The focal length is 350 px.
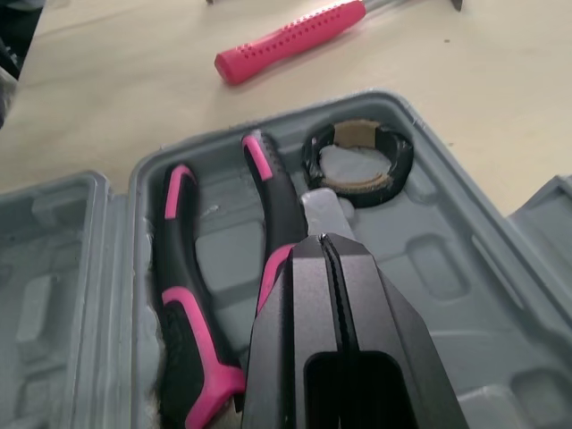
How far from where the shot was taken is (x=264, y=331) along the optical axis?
0.063 metres

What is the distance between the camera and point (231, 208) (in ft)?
0.503

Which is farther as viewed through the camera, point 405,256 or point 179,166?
point 179,166

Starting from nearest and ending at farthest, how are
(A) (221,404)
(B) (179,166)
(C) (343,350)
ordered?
(C) (343,350), (A) (221,404), (B) (179,166)

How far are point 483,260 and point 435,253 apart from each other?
1.5 cm

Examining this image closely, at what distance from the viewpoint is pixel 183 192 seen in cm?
14.1

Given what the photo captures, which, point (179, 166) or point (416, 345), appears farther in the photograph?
point (179, 166)

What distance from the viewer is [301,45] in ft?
0.729

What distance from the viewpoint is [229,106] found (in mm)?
209

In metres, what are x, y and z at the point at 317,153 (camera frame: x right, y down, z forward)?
(0.013, -0.026, 0.152)

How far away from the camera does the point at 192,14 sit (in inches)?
11.69

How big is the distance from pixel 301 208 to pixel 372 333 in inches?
2.89

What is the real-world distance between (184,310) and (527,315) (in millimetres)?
103

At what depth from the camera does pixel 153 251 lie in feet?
0.419

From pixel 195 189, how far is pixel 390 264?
0.086 metres

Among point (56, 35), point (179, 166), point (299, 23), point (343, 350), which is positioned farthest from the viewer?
point (56, 35)

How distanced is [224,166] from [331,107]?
0.179ft

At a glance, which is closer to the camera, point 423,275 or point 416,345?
point 416,345

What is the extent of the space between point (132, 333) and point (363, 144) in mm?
117

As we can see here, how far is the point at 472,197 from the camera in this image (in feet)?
0.405

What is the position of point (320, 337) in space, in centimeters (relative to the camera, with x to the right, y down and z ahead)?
(0.6, 2.1, 5.9)

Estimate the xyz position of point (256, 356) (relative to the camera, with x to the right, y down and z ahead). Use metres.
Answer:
(-0.005, 0.024, 0.059)

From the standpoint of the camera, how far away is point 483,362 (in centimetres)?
9.8
